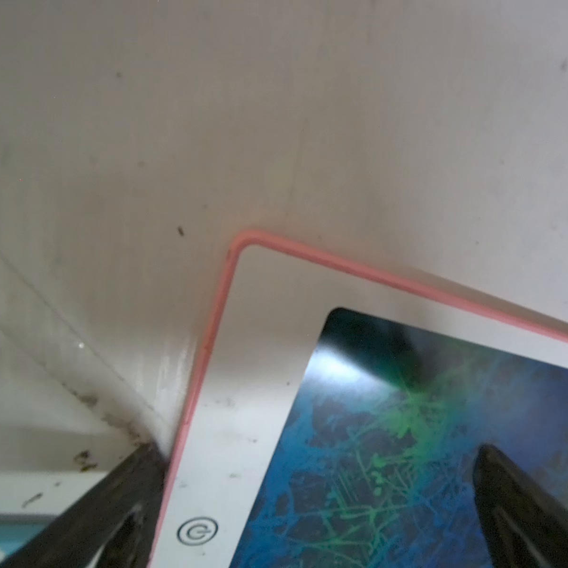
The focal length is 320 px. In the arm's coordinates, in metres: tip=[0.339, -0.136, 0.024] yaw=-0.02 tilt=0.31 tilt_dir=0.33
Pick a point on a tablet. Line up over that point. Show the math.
Tablet: at (359, 379)
Spot straight below the gripper: (309, 435)
Offset right in the picture: about 0.017 m
Offset up in the picture: about 0.017 m
Picture right, in the arm's axes = (cos(yaw), sin(yaw)) = (cos(-0.02), sin(-0.02)) = (1.000, -0.020)
Picture up, in the arm's axes = (-sin(yaw), cos(yaw)) = (0.020, 1.000)
Move = offset right * picture right + offset up * picture up = 0.017 * (1.000, -0.020) + 0.017 * (0.020, 1.000) = (0.017, 0.017) m
Target = tip + move = (0.339, -0.136) + (0.017, 0.017) = (0.356, -0.119) m
Length of the move = sqrt(0.017^2 + 0.017^2) = 0.024 m
Lined up before moving (within 0.02 m)? 0.024 >= 0.02, so no
